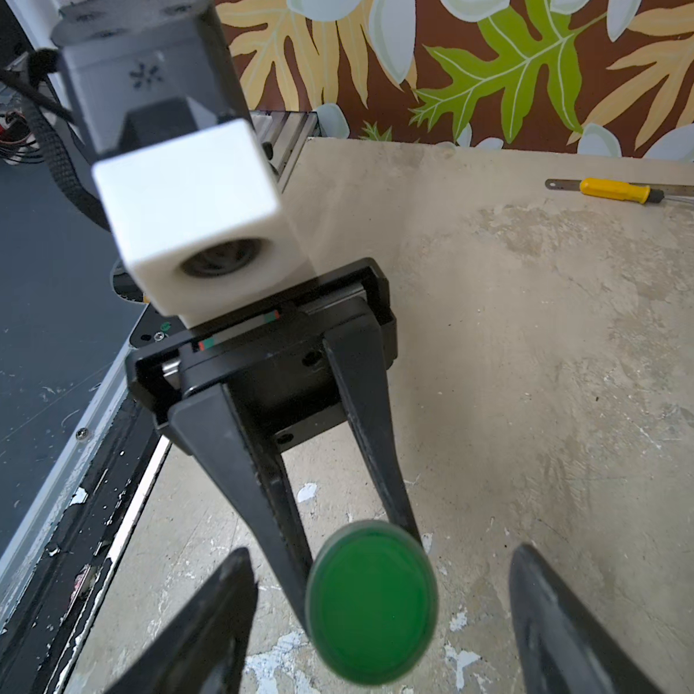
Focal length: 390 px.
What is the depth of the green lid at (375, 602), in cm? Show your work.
True size ≈ 3.2 cm
Endpoints: (306, 602), (436, 602)
Size in the image = 436 − 306 = 130 px
Distance from the camera = focal length × true size / size in the image = 390 × 3.2 / 130 = 9.6 cm
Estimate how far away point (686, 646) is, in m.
0.253
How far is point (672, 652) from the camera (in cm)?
25.2
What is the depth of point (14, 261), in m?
0.458
